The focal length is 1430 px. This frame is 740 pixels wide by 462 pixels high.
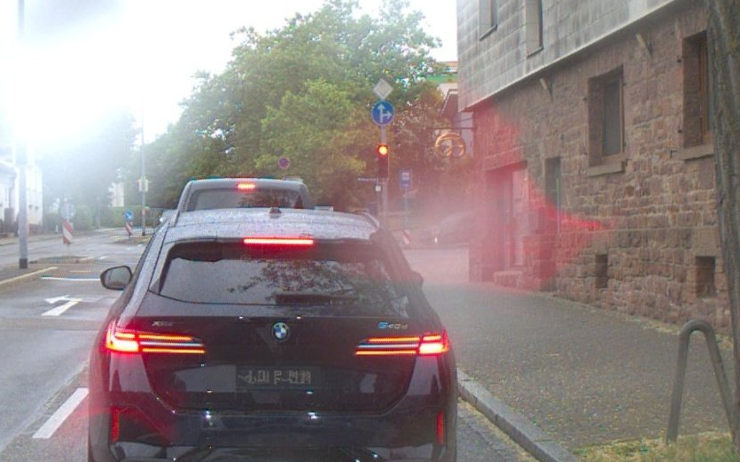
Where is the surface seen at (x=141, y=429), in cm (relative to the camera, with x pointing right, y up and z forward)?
(-105, -87, 655)

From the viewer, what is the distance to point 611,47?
1957cm

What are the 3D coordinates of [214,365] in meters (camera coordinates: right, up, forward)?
(-0.71, -0.59, 6.53)

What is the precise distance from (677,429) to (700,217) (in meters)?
8.04

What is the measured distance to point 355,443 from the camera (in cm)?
660

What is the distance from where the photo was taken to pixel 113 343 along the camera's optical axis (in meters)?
6.58

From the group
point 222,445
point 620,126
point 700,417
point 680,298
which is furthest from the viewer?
point 620,126

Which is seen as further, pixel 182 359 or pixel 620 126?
pixel 620 126

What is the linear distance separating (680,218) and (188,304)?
11.3 m

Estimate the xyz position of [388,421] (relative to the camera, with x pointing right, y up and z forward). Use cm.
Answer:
(8, -84, 665)

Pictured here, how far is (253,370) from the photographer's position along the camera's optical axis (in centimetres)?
659

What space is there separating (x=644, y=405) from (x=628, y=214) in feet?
28.9

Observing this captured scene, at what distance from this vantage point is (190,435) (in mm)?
6588

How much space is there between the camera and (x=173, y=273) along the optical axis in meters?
6.58

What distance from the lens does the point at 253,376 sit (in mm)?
6603

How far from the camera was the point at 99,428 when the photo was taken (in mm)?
6508

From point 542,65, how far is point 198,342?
16.3 metres

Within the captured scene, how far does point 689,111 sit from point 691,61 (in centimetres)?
56

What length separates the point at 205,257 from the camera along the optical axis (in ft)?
21.6

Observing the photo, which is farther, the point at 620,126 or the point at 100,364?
the point at 620,126

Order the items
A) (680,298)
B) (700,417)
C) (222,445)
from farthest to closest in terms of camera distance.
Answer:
(680,298) → (700,417) → (222,445)

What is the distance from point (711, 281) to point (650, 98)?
280cm

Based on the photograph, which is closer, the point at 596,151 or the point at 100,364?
the point at 100,364
